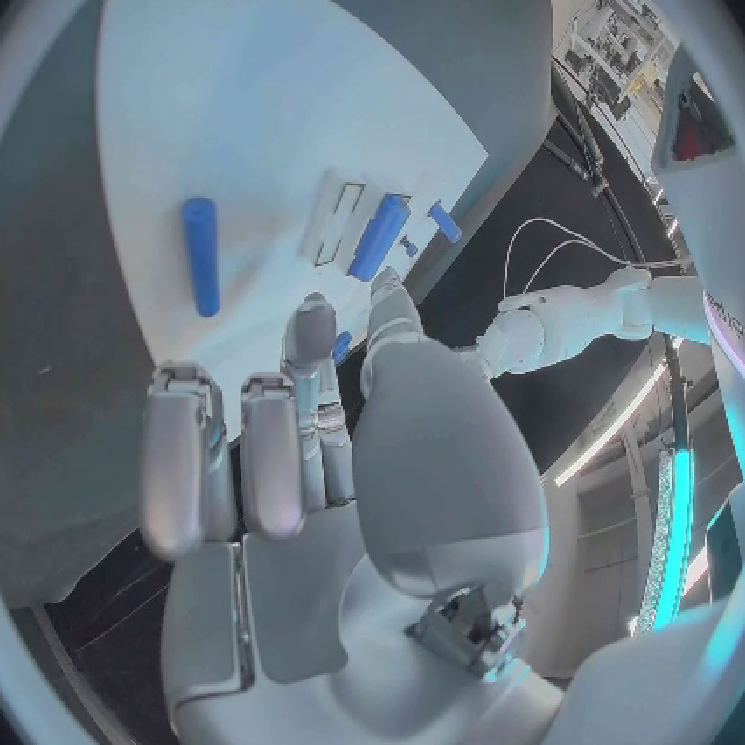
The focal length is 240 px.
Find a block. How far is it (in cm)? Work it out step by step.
Pixel: (378, 235)
Opposite edges: (356, 277), (402, 197)
Apparent size = √((402 − 356)² + (277 − 197)²) = 92 px
Real size ≈ 6.3 cm
Distance = focal length × real size ÷ apparent size = 240 × 6.3 ÷ 92 = 16.4 cm
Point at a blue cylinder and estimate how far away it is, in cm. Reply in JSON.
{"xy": [200, 256], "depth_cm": 8.1}
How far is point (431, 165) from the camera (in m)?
0.186
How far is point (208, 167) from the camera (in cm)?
7.0
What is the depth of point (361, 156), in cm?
12.6
